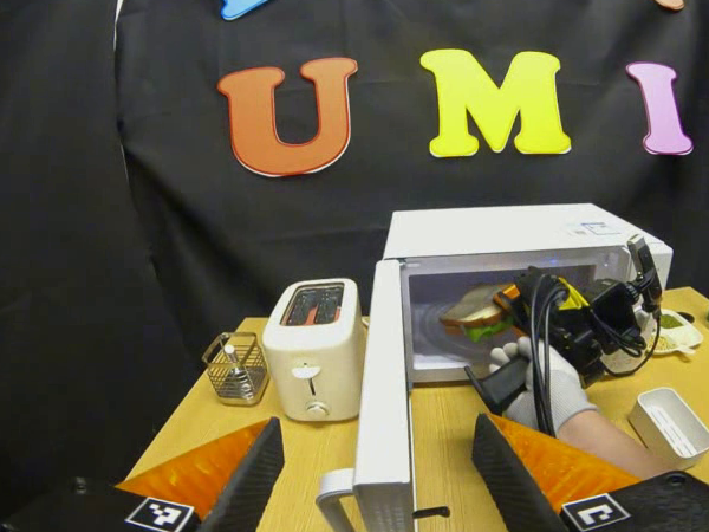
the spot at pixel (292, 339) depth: 45.0 centimeters
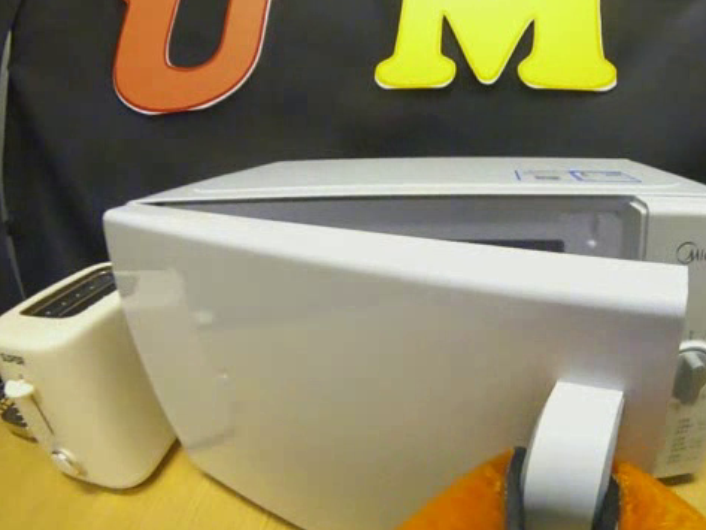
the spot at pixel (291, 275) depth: 17.0 centimeters
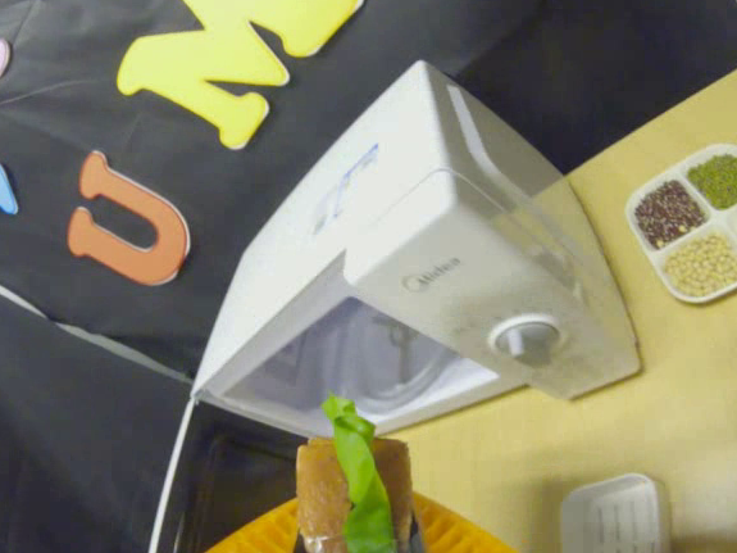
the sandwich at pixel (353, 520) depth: 9.4 centimeters
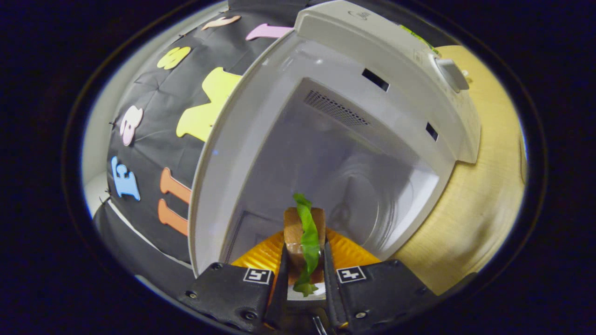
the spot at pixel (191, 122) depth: 44.3 centimeters
